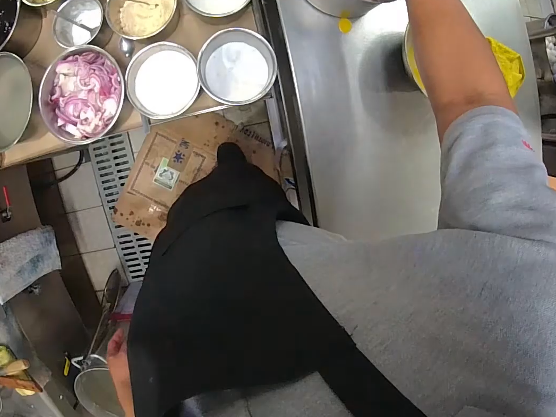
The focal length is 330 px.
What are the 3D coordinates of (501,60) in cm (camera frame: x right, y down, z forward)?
(45.8, -27.5, 48.9)

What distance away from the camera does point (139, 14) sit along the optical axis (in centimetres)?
44.4

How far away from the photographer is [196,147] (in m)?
1.276

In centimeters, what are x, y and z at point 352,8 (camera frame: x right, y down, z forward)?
(13.3, -32.3, 45.7)

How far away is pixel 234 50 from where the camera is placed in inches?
19.70

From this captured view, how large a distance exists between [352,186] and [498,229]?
341mm

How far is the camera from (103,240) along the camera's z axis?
1.311 metres

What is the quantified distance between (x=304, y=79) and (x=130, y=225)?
110.5cm

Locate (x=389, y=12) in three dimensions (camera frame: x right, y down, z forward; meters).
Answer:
(0.203, -0.330, 0.468)

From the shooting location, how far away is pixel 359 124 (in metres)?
0.512

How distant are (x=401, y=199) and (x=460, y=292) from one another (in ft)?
1.242

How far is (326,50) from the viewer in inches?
18.74

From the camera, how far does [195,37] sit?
1.666ft

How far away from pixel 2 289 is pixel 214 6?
0.801 metres

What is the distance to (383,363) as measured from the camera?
17.2 centimetres

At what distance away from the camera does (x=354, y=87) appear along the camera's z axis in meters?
0.495
